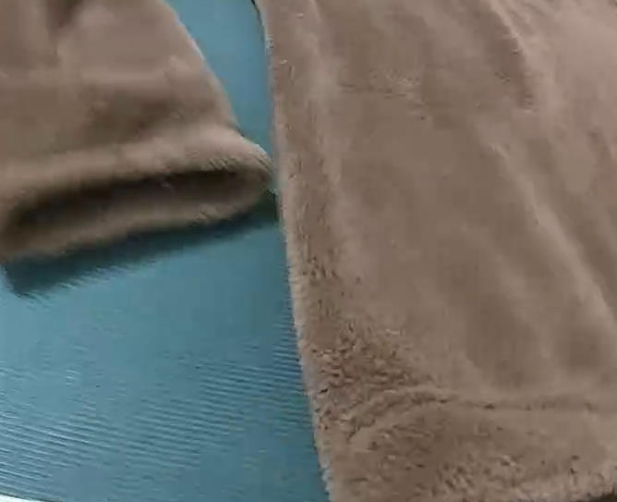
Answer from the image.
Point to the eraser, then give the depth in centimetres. I can't answer that: there isn't an eraser in the photo.
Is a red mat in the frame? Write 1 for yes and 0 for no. 0
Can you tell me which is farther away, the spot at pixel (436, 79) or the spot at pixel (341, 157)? The spot at pixel (436, 79) lies farther out.
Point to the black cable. This image doesn't seem to have a black cable in it.
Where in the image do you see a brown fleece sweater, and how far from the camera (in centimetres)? (507, 145), 29.1 cm
